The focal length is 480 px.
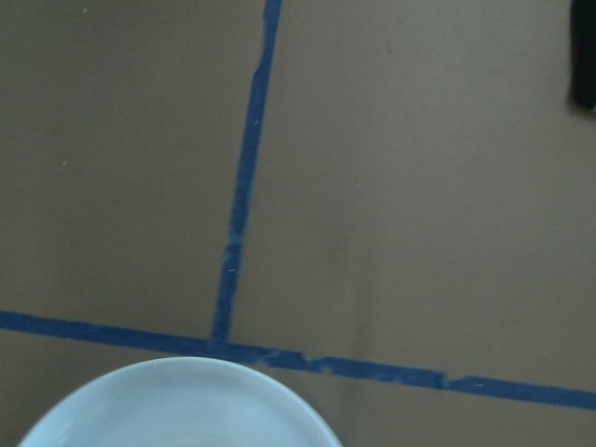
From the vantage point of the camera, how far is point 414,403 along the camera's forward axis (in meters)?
0.287

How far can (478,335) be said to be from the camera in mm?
292

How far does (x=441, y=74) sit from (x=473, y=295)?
14.3 centimetres

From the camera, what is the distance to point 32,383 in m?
0.285

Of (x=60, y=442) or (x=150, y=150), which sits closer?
(x=60, y=442)

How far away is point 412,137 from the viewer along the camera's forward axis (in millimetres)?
307

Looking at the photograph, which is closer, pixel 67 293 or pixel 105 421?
pixel 105 421

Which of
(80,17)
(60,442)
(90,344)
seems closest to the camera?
(60,442)

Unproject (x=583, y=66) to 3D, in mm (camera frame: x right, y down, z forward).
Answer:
(189, -104, 314)

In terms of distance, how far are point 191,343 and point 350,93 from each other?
7.26 inches

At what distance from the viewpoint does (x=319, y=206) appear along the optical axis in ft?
0.990

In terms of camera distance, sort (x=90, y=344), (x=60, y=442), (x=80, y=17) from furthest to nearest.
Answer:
1. (x=80, y=17)
2. (x=90, y=344)
3. (x=60, y=442)

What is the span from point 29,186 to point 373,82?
0.734 feet

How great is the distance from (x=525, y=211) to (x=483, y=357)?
0.095 meters

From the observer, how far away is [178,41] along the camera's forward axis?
314 mm

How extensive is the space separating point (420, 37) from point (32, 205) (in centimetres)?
26.7

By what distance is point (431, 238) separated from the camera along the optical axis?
300mm

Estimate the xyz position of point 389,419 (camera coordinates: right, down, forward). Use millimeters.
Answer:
(54, 116, 286)

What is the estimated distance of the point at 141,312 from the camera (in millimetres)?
292

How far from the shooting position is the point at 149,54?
0.313 meters

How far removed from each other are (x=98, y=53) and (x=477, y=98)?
0.803ft

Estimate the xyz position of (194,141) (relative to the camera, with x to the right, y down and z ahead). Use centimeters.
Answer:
(-6.5, -5.1, 30.6)

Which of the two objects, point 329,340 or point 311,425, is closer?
point 311,425
